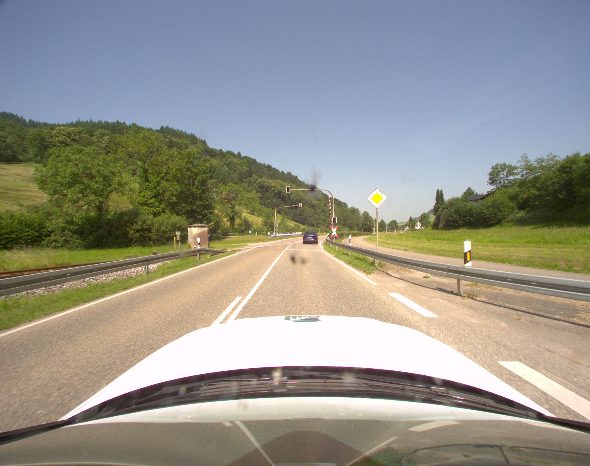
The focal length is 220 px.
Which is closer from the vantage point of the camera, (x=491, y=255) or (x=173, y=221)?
(x=491, y=255)

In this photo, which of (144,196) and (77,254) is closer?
(77,254)

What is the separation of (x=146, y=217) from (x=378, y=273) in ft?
108

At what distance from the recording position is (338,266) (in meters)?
9.64

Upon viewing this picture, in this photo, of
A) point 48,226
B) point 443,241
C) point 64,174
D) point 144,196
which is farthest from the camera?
point 144,196

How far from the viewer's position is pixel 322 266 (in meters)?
10.0

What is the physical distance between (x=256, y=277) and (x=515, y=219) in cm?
7682

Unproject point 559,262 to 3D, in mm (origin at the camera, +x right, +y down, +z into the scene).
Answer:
(9204, 1088, 7791)

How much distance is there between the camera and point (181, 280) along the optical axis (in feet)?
23.1

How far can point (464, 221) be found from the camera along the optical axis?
7490 centimetres

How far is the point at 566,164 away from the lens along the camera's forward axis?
4661 cm

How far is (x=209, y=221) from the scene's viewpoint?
46.5 meters

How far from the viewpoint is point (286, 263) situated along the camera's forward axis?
34.6 feet

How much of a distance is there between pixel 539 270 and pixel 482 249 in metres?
4.25

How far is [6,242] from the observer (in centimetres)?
2294

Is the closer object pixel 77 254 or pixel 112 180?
pixel 77 254

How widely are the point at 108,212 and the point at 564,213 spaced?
84.7 metres

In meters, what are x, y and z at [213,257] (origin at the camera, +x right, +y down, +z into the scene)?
(-4.92, 1.47, 12.71)

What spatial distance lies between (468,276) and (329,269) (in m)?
5.05

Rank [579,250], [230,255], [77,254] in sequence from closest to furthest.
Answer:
[579,250]
[230,255]
[77,254]

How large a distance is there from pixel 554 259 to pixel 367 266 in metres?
6.74

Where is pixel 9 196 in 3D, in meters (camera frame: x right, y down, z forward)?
(-100.52, -12.17, 76.57)

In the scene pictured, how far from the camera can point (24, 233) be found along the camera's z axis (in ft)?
78.8
